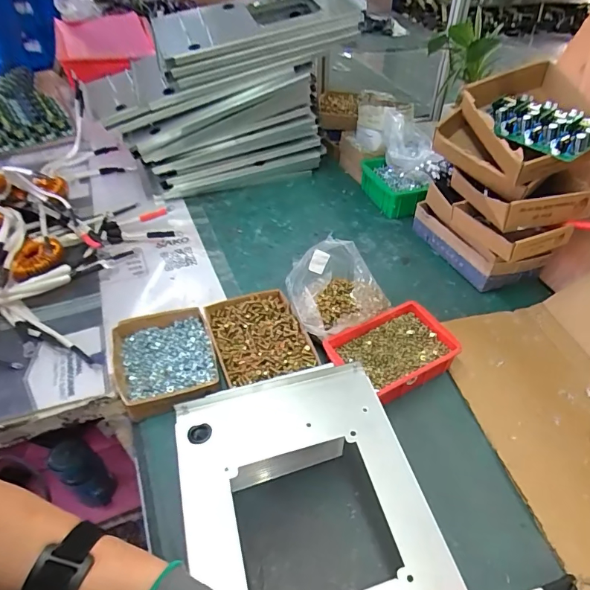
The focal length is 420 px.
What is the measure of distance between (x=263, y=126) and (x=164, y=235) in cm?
38.2

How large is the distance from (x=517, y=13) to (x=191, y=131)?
2.179 m

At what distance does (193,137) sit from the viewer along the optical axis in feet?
3.394

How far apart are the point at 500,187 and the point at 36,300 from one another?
0.881 m

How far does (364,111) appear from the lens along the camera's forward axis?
109.2 cm

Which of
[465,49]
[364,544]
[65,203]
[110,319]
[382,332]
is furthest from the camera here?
[465,49]

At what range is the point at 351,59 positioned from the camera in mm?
1885

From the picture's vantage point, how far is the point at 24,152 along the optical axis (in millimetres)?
1237

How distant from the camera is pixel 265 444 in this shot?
1.487 feet

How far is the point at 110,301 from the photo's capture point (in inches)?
32.96

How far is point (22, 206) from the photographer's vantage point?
0.957 metres

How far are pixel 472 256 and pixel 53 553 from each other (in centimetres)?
79.6

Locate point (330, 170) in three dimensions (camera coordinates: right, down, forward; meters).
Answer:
(0.103, -0.334, 1.174)

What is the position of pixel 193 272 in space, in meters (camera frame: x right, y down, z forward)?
(-0.202, -0.042, 0.898)

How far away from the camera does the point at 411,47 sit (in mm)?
1951

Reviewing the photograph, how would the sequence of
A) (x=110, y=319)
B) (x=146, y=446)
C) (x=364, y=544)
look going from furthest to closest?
(x=110, y=319)
(x=146, y=446)
(x=364, y=544)

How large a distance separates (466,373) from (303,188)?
26.27 inches

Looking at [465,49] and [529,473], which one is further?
[465,49]

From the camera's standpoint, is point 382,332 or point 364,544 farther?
point 382,332

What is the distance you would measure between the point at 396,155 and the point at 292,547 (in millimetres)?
835

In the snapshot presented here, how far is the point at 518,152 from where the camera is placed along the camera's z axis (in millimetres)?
694

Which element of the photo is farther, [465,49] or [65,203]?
[465,49]

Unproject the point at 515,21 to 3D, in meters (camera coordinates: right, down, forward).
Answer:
(1.191, -1.462, 2.270)
